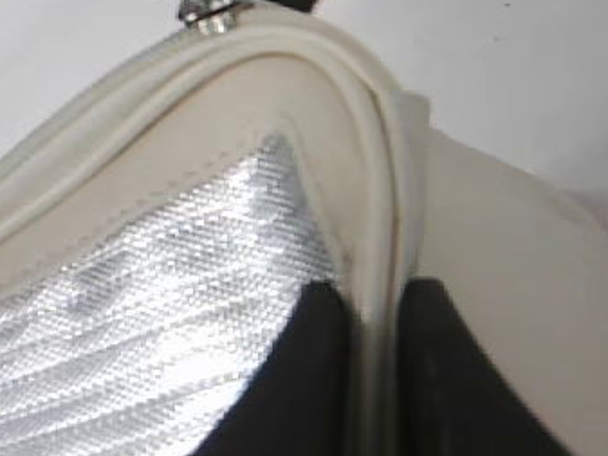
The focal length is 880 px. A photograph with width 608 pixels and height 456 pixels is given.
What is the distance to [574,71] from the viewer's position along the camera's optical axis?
0.24 metres

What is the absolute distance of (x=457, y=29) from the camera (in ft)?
0.85

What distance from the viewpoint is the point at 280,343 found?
10.1 cm

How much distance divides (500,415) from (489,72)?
182 mm

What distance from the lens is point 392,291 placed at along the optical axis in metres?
0.11

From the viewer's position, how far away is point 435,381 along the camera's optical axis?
91 mm

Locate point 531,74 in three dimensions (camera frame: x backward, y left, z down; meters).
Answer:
(-0.244, -0.064, -0.043)

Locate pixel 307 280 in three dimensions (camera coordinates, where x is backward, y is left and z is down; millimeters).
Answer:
(-118, -1, 7)

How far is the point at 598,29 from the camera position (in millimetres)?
234

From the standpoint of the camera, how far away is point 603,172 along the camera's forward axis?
0.23m

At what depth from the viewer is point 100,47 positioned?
0.35m

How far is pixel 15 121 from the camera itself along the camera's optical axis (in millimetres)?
376

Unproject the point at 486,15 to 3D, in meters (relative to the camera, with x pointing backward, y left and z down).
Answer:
(-0.255, -0.054, -0.063)
